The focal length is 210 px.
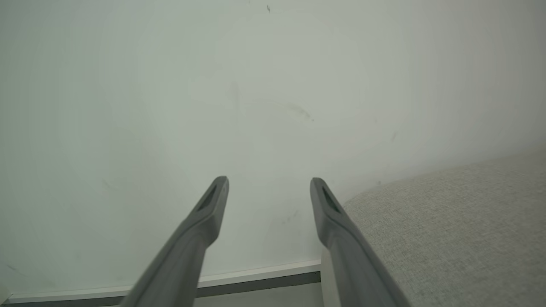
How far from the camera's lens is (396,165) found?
1.317 ft

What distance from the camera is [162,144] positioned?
0.396 m

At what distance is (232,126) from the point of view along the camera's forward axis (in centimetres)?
37.8

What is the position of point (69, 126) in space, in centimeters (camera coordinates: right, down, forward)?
(-38.5, -8.4, 38.5)

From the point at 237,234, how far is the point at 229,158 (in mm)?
188

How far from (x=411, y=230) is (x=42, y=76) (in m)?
0.602

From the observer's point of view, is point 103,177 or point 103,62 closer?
point 103,62

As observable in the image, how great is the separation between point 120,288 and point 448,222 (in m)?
0.748

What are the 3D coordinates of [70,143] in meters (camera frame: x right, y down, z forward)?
(-0.398, -0.053, 0.400)

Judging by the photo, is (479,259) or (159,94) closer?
(479,259)

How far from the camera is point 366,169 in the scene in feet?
1.333

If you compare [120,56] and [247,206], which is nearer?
[120,56]

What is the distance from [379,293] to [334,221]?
31 mm

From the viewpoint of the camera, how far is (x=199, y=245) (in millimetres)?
79

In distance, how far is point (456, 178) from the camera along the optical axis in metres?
0.233

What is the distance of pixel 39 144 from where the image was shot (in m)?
0.401

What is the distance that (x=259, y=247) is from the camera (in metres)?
0.499

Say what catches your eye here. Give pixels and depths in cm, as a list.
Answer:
- baseboard (256, 277): 52.6 cm
- grey seat (448, 222): 18.3 cm
